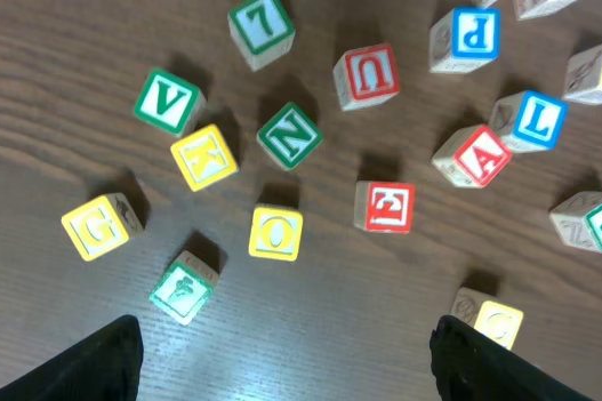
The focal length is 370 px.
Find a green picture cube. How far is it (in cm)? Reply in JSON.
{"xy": [289, 137], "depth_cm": 22.0}
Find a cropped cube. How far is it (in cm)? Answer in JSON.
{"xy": [594, 222], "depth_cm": 24.0}
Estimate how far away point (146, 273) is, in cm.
25.0
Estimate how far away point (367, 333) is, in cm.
26.6
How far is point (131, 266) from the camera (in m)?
0.249
